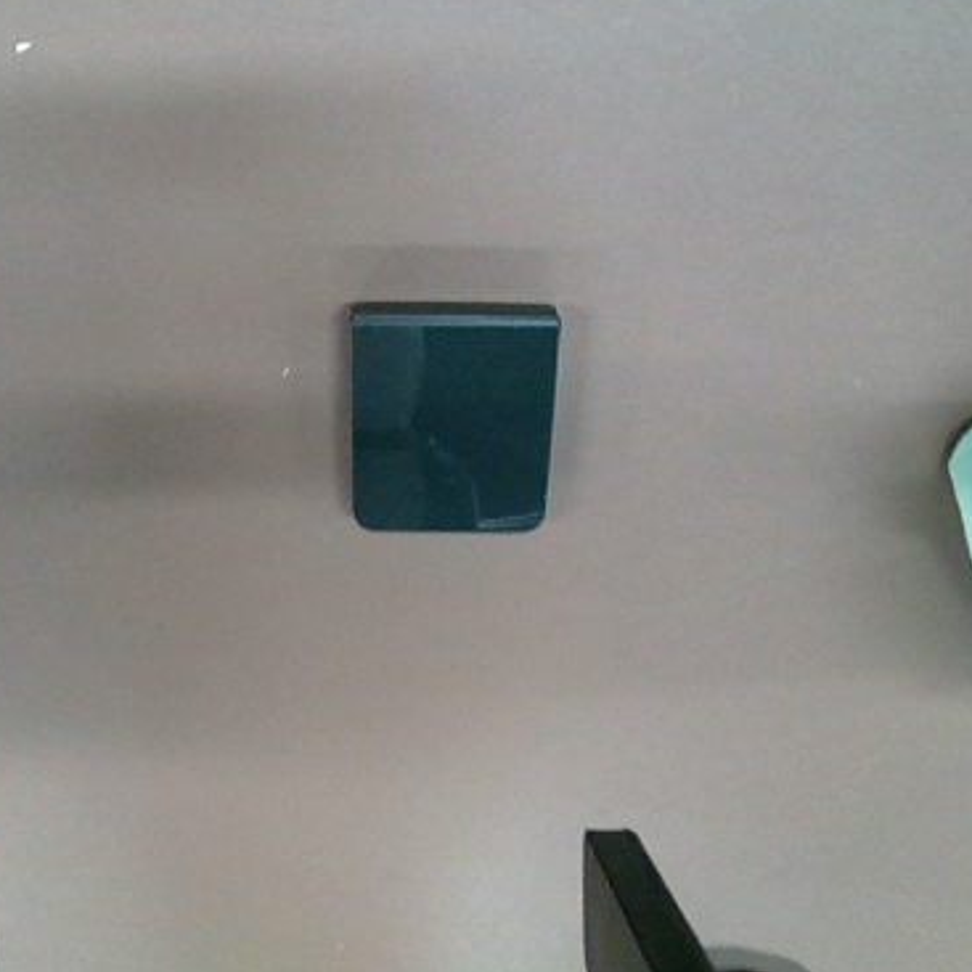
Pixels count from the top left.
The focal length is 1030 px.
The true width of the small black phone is 7.2cm.
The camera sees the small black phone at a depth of 36.1cm.
